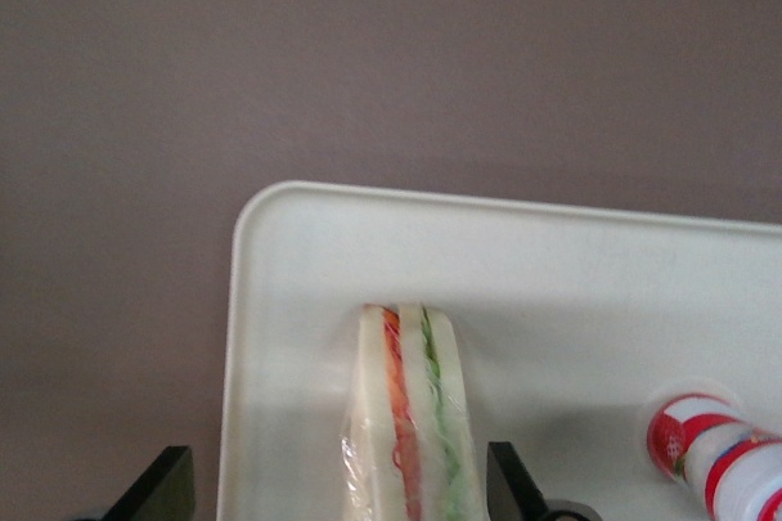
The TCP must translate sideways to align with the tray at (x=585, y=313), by 12.5 centimeters right.
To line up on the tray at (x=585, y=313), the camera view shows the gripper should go up.
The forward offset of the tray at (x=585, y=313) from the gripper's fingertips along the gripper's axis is 10.4 centimeters.
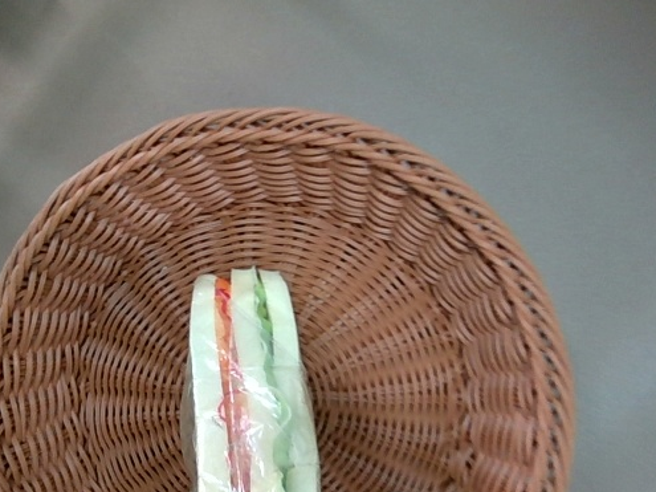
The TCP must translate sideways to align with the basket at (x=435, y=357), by 10.2 centimeters right.
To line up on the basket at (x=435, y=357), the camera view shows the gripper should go up.
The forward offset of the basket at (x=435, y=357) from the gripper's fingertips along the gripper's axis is 11.7 centimeters.
